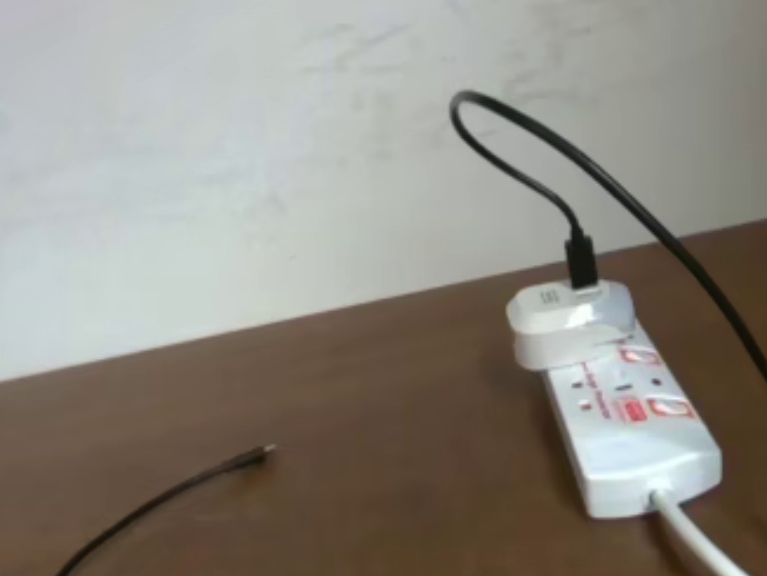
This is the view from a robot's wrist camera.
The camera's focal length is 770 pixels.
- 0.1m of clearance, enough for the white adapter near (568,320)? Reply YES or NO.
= YES
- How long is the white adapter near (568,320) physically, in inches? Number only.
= 2.7
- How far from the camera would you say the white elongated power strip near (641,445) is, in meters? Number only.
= 0.353
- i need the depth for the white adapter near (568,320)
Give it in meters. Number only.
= 0.417
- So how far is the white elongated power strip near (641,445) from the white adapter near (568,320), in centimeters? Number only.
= 9.2
